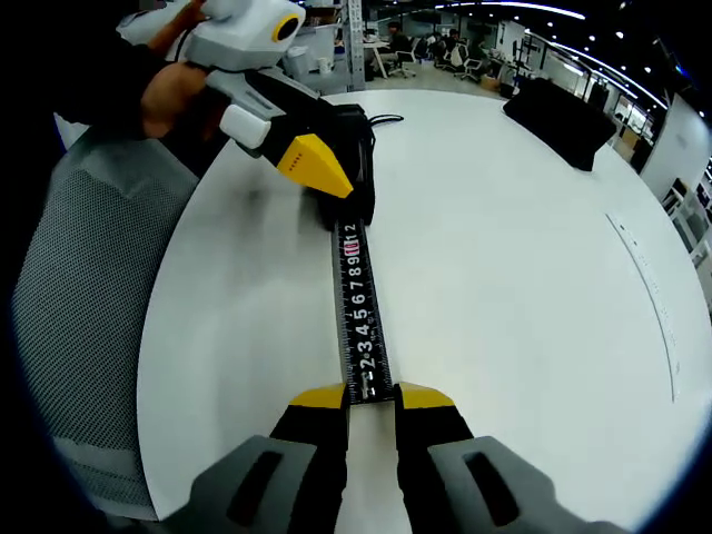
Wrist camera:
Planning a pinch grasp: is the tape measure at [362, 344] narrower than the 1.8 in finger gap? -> Yes.
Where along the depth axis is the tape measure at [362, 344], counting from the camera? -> I'd say 5.0 in.
